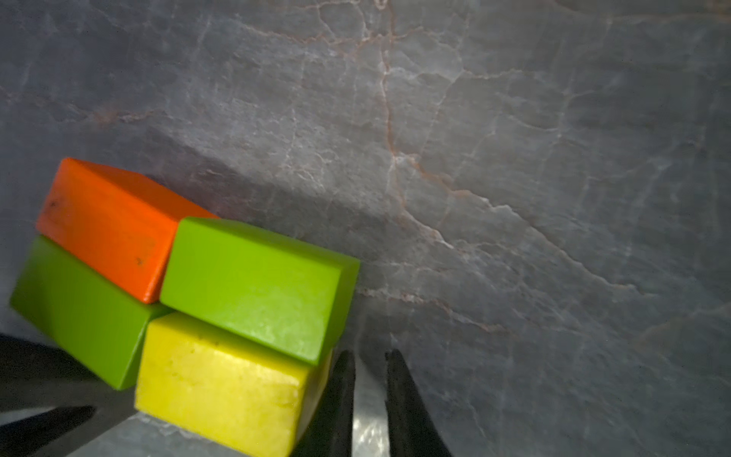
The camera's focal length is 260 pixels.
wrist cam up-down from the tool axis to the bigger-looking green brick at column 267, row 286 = Up: 3.7cm.
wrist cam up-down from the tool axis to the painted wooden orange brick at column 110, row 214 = Up: 4.9cm.
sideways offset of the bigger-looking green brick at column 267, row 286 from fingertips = Left: 3.0cm.
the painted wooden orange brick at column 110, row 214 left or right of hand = Left.
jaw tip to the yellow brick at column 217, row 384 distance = 4.9cm.
